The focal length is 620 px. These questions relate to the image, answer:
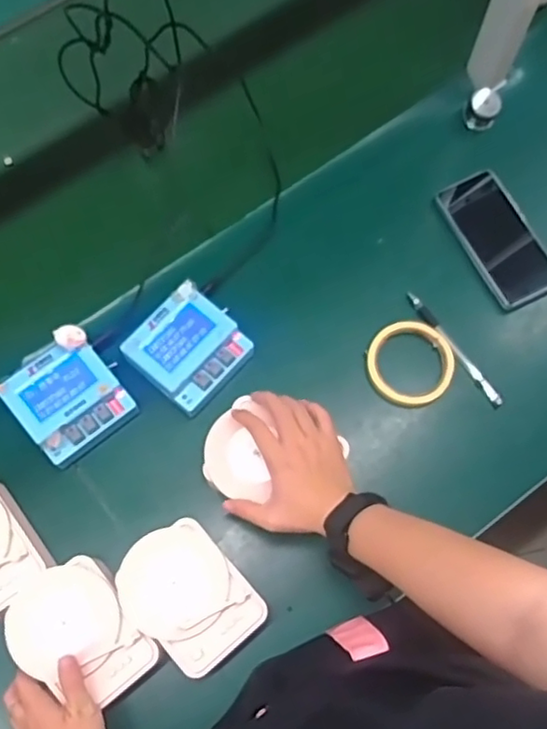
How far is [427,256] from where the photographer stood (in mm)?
746

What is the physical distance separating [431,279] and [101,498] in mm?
440

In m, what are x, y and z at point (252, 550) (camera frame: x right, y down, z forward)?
(-0.022, 0.192, 0.622)

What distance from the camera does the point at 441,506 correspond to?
26.26 inches

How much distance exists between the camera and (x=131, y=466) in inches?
25.50

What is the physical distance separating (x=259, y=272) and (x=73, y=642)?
42.6 cm

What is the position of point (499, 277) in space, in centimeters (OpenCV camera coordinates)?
(26.7, -9.9, 75.6)

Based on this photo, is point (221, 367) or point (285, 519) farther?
point (221, 367)

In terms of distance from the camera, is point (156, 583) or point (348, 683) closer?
point (348, 683)

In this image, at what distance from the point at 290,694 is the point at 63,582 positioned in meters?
0.268

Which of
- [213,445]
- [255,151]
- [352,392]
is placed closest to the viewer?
[213,445]

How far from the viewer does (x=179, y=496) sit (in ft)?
2.096

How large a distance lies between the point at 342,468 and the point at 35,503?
318 millimetres

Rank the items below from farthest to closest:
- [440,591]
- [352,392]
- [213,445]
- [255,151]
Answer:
[255,151]
[352,392]
[213,445]
[440,591]

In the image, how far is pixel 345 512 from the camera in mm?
538

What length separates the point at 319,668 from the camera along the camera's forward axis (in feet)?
1.352

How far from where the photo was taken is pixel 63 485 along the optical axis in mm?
638

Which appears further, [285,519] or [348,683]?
[285,519]

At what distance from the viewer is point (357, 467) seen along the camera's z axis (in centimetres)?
65.8

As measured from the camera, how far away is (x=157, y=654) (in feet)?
1.781

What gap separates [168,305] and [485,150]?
0.443m

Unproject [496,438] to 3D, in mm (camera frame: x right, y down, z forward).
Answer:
(246, 84, 683)

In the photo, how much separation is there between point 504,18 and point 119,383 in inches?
22.72
